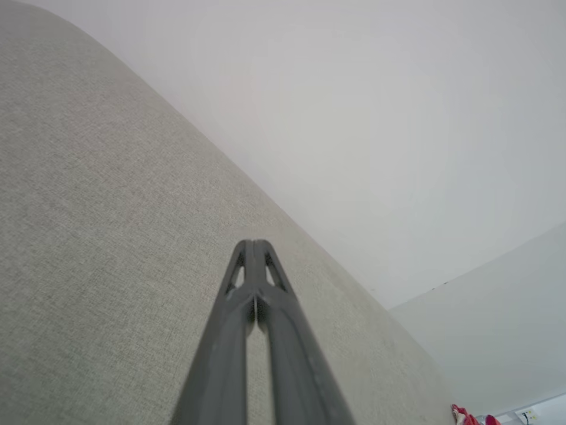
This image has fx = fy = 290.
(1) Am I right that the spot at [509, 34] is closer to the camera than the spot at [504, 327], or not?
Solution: Yes.
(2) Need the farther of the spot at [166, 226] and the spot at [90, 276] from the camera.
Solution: spot at [166, 226]
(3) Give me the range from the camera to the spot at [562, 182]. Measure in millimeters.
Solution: 642
